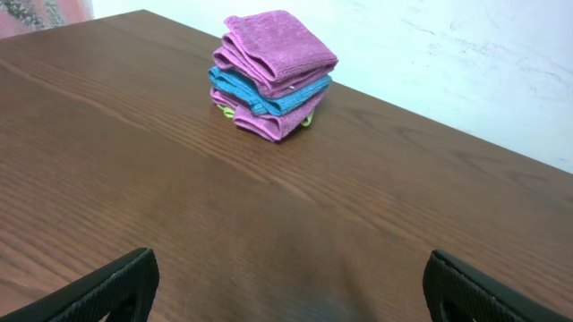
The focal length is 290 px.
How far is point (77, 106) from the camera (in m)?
0.357
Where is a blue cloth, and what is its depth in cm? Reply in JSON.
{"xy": [229, 81], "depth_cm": 36.4}
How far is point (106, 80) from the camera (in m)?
0.415
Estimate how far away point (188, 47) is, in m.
0.563
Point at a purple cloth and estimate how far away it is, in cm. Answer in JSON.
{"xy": [271, 49], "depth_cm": 35.2}
